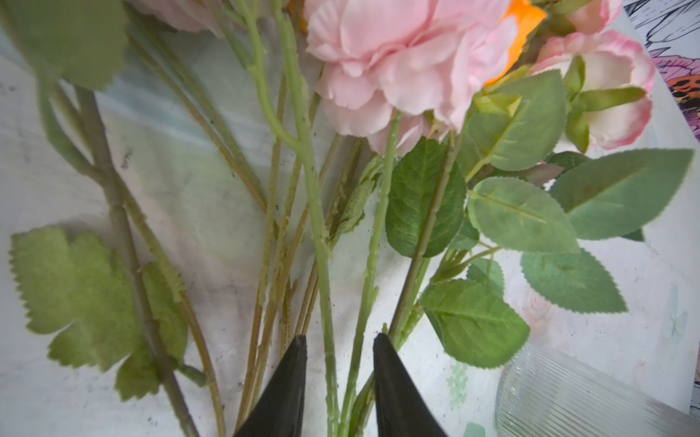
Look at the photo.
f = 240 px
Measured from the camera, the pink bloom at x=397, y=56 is 7 centimetres away.
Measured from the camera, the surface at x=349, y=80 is 8 centimetres away.
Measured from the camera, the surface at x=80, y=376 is 9 centimetres away.
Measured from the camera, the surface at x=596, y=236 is 11 centimetres away.
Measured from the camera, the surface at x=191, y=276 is 10 centimetres away.
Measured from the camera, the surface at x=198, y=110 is 10 centimetres away.
